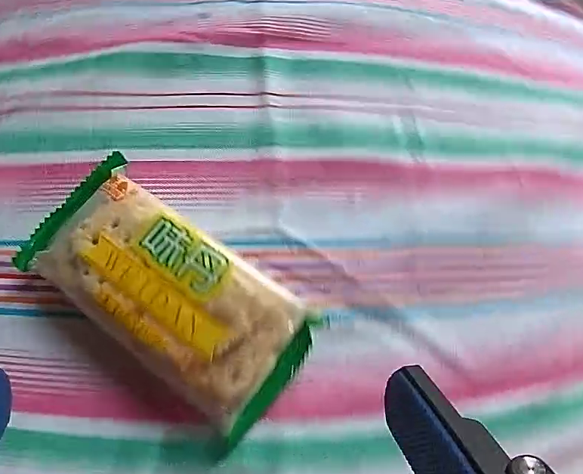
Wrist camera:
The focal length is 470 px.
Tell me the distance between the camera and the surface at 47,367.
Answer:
15.8 centimeters
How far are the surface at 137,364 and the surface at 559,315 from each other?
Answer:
19.6 centimeters
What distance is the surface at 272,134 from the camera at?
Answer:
21.7 centimeters
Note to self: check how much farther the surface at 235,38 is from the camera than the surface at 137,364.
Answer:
7.3 centimeters
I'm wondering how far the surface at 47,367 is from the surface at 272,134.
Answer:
14.4 centimeters
